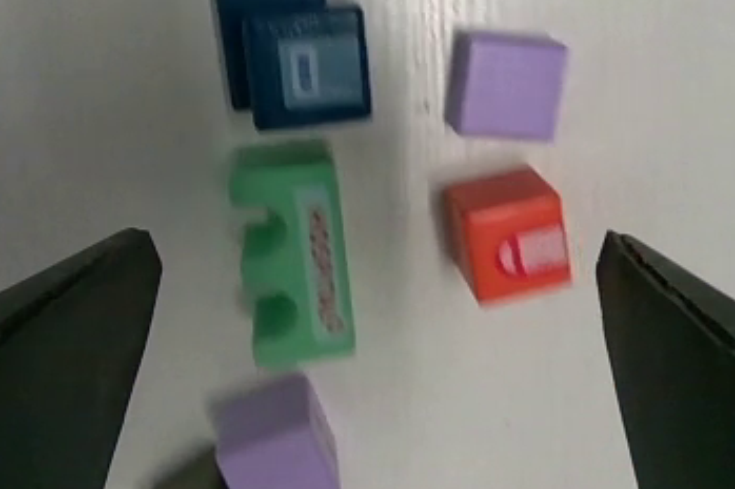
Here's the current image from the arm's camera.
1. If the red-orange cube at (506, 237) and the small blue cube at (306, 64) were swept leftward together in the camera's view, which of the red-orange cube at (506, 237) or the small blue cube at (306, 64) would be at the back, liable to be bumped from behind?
The red-orange cube.
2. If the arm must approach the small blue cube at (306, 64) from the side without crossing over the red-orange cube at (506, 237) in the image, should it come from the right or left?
Left.
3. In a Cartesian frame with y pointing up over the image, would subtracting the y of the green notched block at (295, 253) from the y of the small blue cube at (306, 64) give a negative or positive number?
Positive.
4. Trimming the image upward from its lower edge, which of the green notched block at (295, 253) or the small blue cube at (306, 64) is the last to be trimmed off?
The small blue cube.
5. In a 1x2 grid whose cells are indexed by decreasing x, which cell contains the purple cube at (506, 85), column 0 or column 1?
Column 0.
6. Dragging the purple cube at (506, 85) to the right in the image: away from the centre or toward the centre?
Away from the centre.
